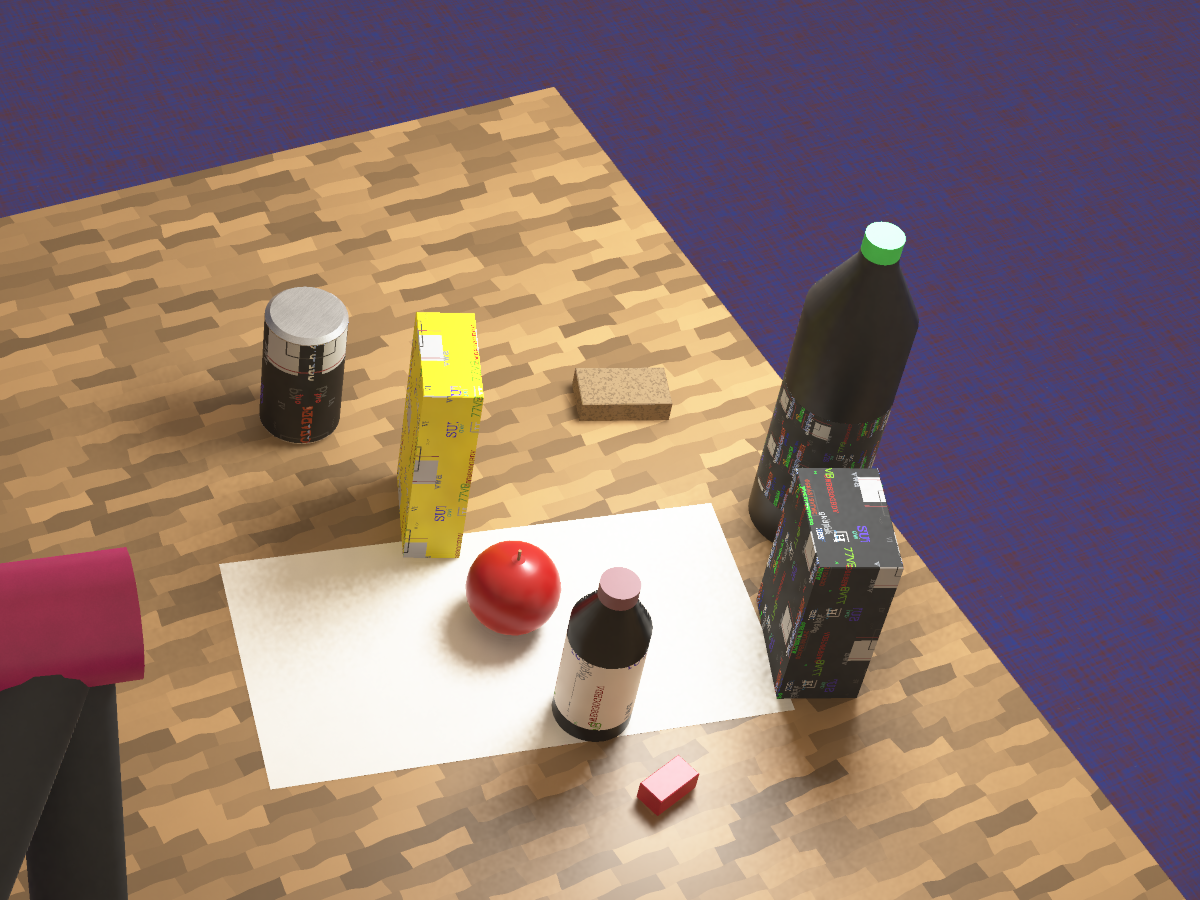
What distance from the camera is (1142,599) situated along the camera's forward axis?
3.158 meters

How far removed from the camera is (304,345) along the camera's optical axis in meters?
1.868

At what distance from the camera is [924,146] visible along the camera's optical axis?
147.39 inches

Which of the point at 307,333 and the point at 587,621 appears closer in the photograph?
the point at 587,621

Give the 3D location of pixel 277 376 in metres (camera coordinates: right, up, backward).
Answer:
(-0.256, 0.058, -1.901)

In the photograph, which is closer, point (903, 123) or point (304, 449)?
point (304, 449)

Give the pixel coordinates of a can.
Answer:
[303, 364]

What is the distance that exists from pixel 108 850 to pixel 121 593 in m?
0.176

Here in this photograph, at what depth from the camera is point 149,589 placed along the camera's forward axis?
1.833 meters

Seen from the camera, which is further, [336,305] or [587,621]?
[336,305]

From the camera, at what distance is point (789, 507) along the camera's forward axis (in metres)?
1.813

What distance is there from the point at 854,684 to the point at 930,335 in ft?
5.467

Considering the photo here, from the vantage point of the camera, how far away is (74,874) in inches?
52.37

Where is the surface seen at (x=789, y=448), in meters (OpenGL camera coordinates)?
(0.149, 0.001, -1.882)

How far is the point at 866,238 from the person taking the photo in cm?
175.4

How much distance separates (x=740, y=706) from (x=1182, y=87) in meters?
2.411

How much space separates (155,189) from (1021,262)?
1778 mm

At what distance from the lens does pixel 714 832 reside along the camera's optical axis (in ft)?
5.756
